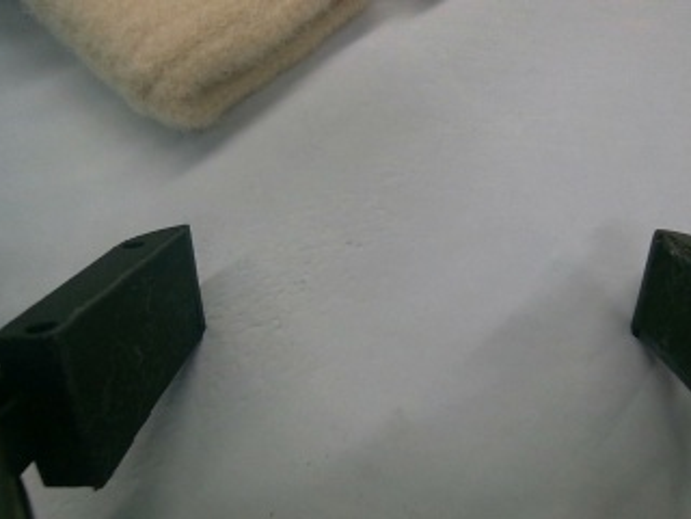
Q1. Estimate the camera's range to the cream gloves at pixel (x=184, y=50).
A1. It's 10.6 cm away.

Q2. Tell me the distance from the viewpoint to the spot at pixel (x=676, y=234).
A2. 7.6 cm.

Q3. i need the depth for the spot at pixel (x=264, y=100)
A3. The depth is 12.6 cm.

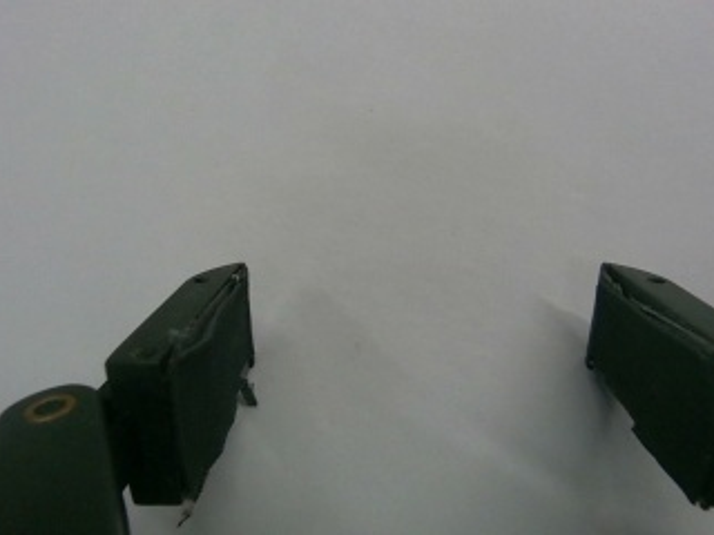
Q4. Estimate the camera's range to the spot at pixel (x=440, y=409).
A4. It's 10.7 cm away.

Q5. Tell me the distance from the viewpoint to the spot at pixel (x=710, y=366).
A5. 6.2 cm.

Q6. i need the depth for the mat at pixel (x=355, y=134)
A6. The depth is 14.1 cm.

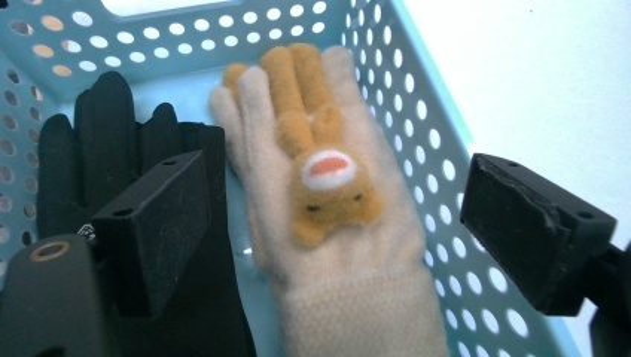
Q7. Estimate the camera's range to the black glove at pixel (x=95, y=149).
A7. It's 16.9 cm away.

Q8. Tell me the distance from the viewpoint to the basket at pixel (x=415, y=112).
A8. 15.2 cm.

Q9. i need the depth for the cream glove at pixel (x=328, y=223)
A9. The depth is 14.0 cm.

